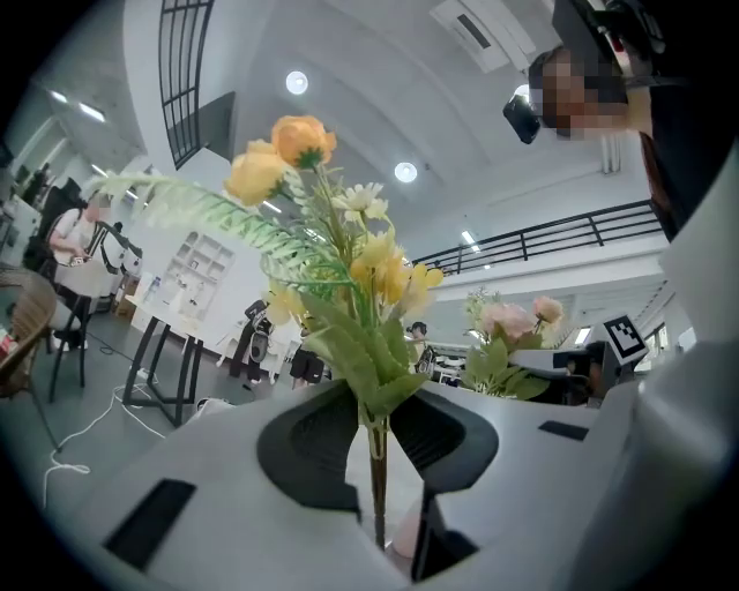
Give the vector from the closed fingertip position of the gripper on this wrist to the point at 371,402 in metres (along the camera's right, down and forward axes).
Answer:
(-0.007, 0.011, -0.017)

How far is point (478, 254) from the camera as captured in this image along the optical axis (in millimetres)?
3077

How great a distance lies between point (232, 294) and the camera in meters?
2.51

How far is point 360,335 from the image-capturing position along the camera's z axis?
9.8 cm

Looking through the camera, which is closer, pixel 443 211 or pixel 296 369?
pixel 296 369

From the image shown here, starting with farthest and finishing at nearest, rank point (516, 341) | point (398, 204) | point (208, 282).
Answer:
1. point (398, 204)
2. point (208, 282)
3. point (516, 341)

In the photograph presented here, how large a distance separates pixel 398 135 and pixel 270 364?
5430mm

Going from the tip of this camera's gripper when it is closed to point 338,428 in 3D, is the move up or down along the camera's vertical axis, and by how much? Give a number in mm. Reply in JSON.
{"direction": "down", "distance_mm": 23}

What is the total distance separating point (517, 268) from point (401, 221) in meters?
3.68

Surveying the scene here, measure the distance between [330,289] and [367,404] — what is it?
0.07 m

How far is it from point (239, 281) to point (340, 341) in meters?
3.38

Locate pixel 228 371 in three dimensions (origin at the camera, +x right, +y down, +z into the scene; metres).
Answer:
(-2.175, 1.193, 2.098)

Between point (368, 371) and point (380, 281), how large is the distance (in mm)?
53

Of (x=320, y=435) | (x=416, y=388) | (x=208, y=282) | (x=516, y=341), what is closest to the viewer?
(x=320, y=435)

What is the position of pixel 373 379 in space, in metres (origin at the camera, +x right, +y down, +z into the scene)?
(0.002, 0.049, 0.093)

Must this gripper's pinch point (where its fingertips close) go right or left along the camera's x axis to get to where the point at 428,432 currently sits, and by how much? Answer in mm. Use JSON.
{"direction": "right", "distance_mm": 22}

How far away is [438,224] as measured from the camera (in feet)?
14.60

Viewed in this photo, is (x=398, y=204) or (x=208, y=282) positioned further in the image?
(x=398, y=204)

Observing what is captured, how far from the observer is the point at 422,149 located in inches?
130.47

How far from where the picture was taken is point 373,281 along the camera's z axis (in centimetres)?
10.3

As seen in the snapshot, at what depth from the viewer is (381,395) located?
0.09 metres

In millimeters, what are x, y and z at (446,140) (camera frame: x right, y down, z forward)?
(1695, -3425, 2951)

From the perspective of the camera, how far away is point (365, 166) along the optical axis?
13.388ft

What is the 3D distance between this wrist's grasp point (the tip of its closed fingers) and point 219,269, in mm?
3401

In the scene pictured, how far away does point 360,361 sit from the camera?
0.09 m

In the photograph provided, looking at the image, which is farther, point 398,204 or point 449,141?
point 398,204

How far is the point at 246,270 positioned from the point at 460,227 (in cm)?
490.9
